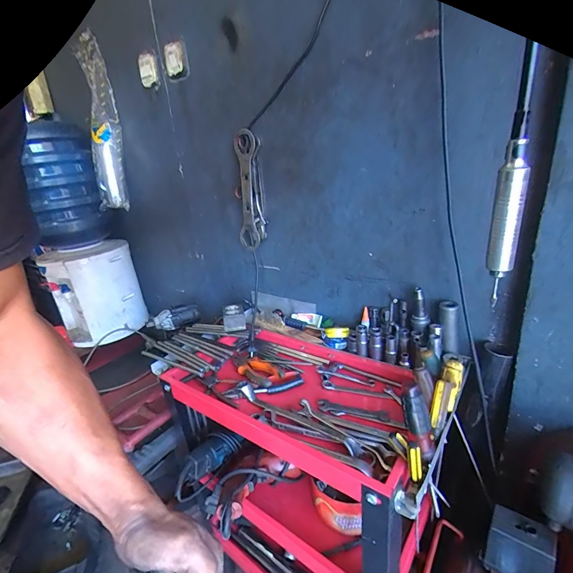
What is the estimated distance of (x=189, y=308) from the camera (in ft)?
3.063

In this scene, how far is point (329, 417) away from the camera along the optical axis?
1.836 feet

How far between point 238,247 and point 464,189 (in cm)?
54.9

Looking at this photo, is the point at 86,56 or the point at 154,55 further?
the point at 86,56

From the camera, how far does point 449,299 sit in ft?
1.977

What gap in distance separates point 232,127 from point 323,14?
0.959ft

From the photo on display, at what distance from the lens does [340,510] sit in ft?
1.934

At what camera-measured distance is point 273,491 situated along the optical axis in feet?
2.376

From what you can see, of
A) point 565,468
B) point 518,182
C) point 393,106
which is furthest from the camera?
point 393,106

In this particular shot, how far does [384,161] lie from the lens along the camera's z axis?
1.863ft

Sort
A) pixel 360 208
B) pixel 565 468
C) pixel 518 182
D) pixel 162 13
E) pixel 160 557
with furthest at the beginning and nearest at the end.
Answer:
pixel 162 13 > pixel 360 208 > pixel 565 468 > pixel 518 182 > pixel 160 557

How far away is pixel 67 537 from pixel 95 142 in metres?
1.141

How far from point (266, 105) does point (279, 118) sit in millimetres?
42

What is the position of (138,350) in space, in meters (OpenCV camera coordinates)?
(-0.532, 0.229, 1.184)

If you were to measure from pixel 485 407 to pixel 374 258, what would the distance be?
1.095 ft

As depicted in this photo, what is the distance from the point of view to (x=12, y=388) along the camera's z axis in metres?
0.301

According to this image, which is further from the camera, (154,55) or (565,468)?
(154,55)

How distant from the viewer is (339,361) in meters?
0.690

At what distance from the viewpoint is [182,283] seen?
113.0 centimetres

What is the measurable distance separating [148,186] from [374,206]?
0.758 metres

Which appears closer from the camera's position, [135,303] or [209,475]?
[209,475]

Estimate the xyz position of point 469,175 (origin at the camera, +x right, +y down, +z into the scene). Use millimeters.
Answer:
(302, -183, 541)

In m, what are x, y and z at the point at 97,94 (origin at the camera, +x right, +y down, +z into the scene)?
(-0.572, -0.583, 0.996)
